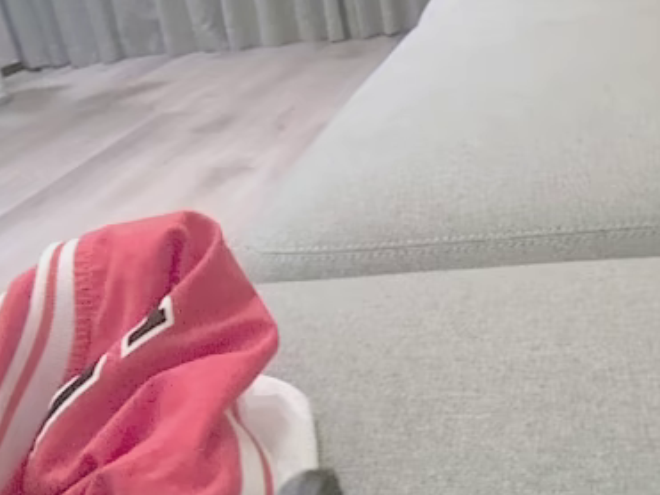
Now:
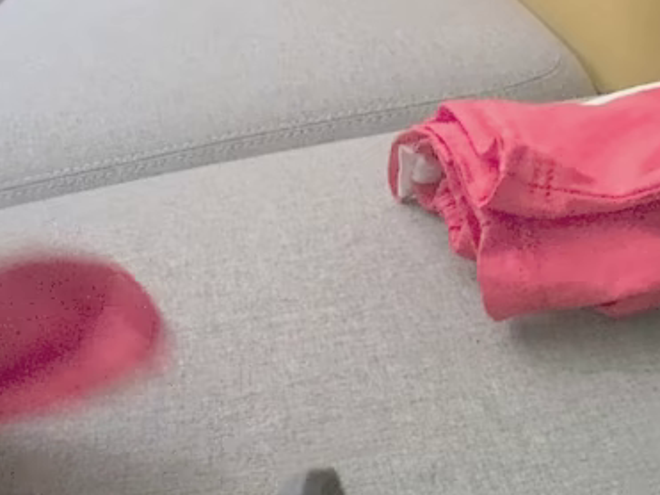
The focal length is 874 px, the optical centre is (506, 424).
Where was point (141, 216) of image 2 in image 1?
[553, 308]
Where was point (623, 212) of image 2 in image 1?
out of view
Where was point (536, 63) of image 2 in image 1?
out of view
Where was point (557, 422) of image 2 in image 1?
out of view
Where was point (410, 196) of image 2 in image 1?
out of view
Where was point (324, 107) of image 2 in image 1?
out of view
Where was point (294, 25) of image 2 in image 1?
out of view
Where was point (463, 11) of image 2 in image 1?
out of view
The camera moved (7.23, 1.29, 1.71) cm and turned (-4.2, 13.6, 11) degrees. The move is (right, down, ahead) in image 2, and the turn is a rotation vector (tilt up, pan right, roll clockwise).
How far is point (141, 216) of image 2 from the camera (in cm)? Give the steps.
In image 1: (553, 308)
Lens distortion: small
With the camera's turn undone = (553, 308) rotated by (4.2, -13.6, -11) degrees = (314, 253)
Shift in x = 314 - 141 = 173 px
Pixels from centre = 314 - 506 = -192 px
Depth = (focal length · move right - pixels from centre · move ahead) / shift = (874 · 7.23 - (-192) · 1.71) / 173 = (6319.02 - (-328.32)) / 173 = 6647.34 / 173 = 38.4 cm
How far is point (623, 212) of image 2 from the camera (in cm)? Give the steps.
In image 1: out of view, so can't triangulate
Depth by eye ≈ 25.4 cm
